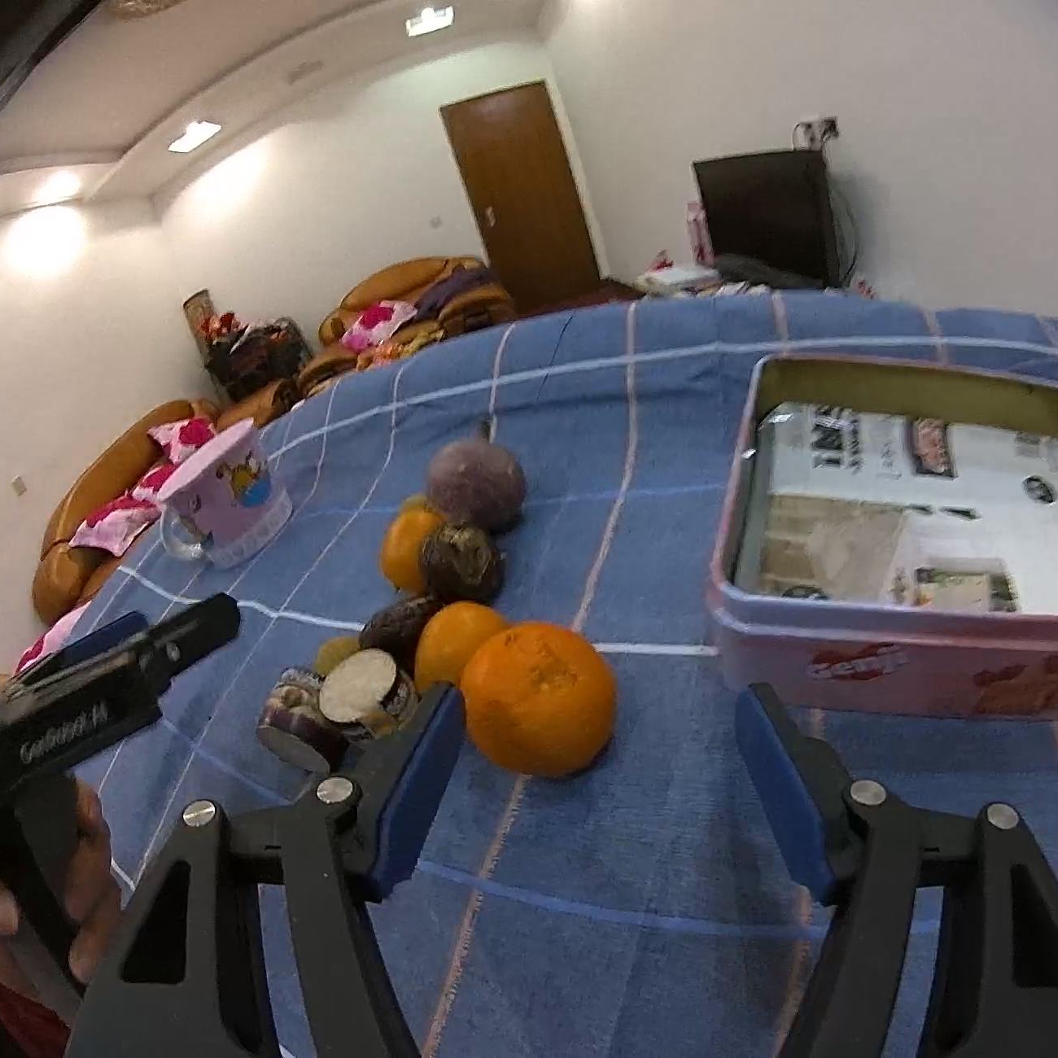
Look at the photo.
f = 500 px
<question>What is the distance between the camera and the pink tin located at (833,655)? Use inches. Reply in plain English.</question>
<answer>The camera sees the pink tin located at (833,655) at a depth of 4.8 inches.</answer>
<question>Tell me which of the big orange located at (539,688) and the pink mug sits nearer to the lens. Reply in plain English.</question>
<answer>The nearer to the camera, of the big orange located at (539,688) and the pink mug, is the big orange.</answer>
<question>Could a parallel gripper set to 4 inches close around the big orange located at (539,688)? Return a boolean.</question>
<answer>true</answer>
